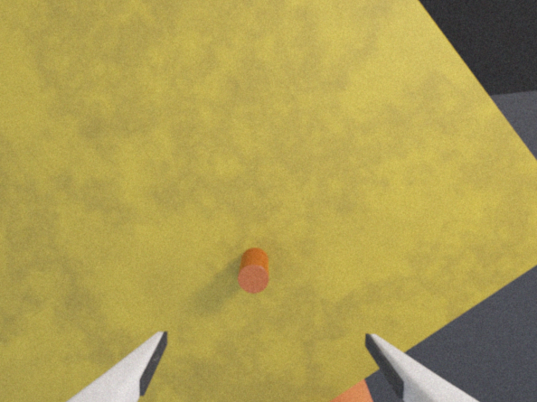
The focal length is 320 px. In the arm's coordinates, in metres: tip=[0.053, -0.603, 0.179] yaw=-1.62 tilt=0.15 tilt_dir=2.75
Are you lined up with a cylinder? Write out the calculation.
Cylinder: at (253, 270)
Going straight down, the gripper lands at: (265, 211)
Error right in the picture ≈ -0.010 m
Error up in the picture ≈ -0.043 m
Picture right, in the arm's axes = (cos(yaw), sin(yaw)) = (cos(-1.62), sin(-1.62)) = (-0.049, -0.999)
Picture up, in the arm's axes = (-sin(yaw), cos(yaw)) = (0.999, -0.049)
Move = error right × picture right + error up × picture up = -0.010 × (-0.049, -0.999) + (-0.043) × (0.999, -0.049) = (-0.042, 0.012) m
Target = tip + move = (0.053, -0.603) + (-0.042, 0.012) = (0.011, -0.591) m
Distance to move = √((-0.042)² + 0.012²) = 0.044 m
Lined up (within 0.02 m)? 0.044 ≥ 0.02, so no
